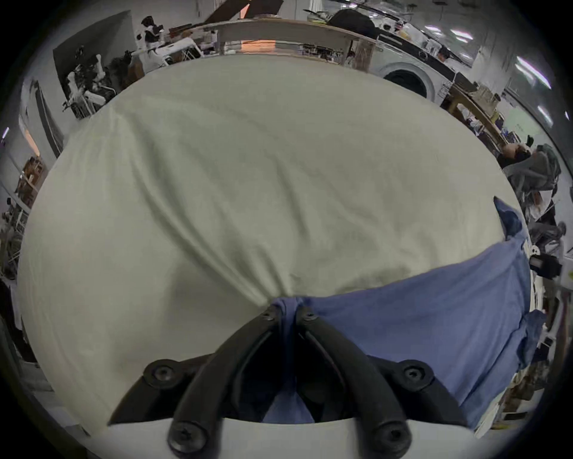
1. Need the farther of the point at 297,144 and the point at 234,203 from the camera.
Probably the point at 297,144.
2. what's the real distance the point at 234,203 to the point at 297,144
[inches]
My estimate is 3.2 in.
3. How do the point at 181,208 and the point at 422,176 compare, which is closer to the camera?
It looks like the point at 181,208 is nearer.
4. Tell me the distance from the viewpoint to the point at 336,164. [inches]
Close to 5.4 in.
5. Tell me the distance between the camera and the point at 404,220. [inches]
The depth is 5.0 in.
6. The point at 209,161 and the point at 181,208: distance? [inches]
About 1.9 in, straight-line.
7. What depth would a depth sensor at the camera report for the point at 209,161? [inches]
Depth: 5.0 in.
8. Could you work out the distance between the point at 404,220 and the point at 422,176? [inches]
Approximately 3.2 in.
